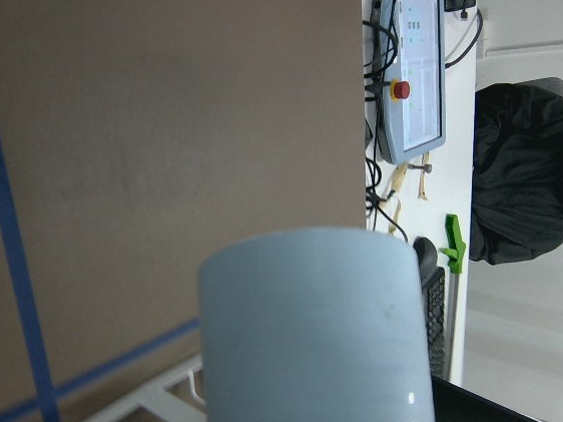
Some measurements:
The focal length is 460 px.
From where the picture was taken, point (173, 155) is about 34.7cm away.
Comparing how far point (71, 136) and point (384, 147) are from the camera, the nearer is point (71, 136).
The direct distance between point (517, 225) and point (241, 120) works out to 133.6cm.
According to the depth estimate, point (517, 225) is 147.4cm from the camera.
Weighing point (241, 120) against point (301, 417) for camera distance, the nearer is point (301, 417).
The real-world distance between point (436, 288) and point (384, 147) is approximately 40.7cm.
